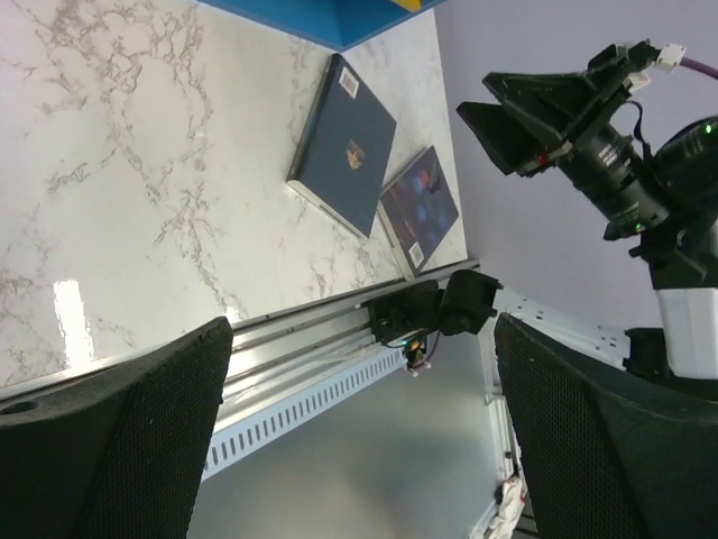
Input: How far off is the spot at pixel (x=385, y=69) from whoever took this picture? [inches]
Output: I'd say 28.9 inches.
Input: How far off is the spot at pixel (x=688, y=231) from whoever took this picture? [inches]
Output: I'd say 15.5 inches.
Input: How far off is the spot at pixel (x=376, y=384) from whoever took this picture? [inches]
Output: I'd say 25.5 inches.
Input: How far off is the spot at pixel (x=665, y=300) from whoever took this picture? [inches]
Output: I'd say 17.8 inches.
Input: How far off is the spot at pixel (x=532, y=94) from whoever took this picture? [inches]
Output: I'd say 14.6 inches.
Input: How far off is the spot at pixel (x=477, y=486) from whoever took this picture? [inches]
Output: I'd say 34.5 inches.
